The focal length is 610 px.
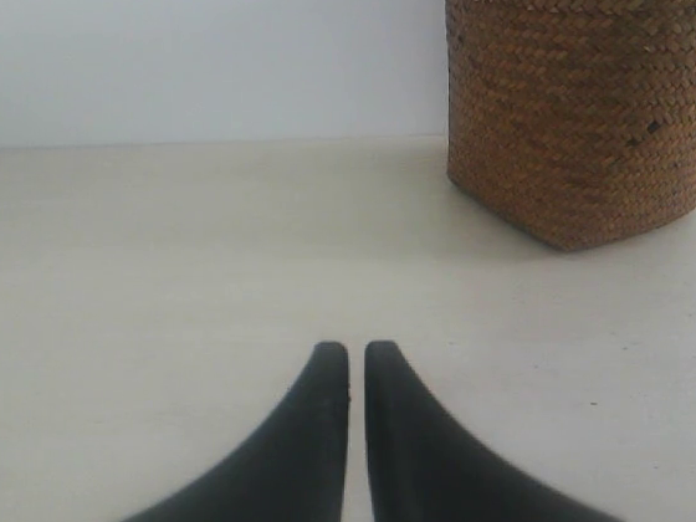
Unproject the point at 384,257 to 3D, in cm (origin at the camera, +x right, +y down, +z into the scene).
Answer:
(3.0, -0.3, 49.0)

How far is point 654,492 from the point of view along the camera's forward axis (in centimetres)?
31.1

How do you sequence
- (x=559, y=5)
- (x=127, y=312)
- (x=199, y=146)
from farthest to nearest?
(x=199, y=146) > (x=127, y=312) > (x=559, y=5)

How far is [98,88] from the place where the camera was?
2.118 feet

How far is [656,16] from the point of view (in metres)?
0.38

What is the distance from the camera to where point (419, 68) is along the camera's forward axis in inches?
25.32

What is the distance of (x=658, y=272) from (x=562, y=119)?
0.457ft

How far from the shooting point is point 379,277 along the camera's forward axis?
469 millimetres

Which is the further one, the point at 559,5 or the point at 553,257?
the point at 553,257

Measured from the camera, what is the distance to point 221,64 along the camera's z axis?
635 mm

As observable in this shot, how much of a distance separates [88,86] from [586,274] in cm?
52.2

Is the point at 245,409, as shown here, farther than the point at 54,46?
No

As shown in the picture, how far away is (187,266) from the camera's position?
488mm

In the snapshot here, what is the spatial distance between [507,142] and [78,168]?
0.43 meters

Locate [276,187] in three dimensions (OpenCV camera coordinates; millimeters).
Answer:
(-69, -72, 593)

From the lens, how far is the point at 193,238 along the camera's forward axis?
0.52 metres

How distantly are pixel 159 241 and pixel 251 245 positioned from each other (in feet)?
0.26

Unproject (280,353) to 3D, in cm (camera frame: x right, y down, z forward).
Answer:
(-4.4, 6.0, 40.3)

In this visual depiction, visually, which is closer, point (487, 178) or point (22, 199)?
point (487, 178)

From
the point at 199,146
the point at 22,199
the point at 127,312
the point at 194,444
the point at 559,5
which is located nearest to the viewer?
the point at 194,444

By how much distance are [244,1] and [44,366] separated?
1.280 feet

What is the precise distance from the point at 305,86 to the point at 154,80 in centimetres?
15.6

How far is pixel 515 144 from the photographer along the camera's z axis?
47.4cm
